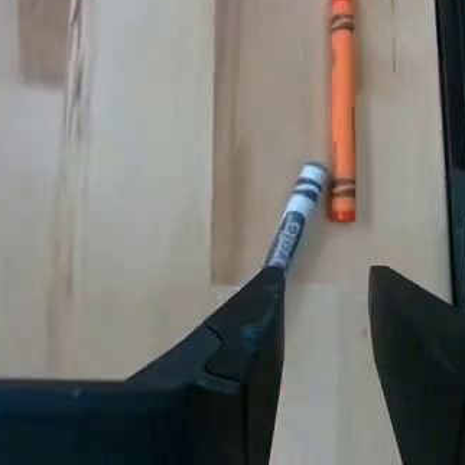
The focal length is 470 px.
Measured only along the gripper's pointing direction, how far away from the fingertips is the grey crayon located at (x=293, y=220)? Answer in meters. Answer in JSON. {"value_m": 0.043}
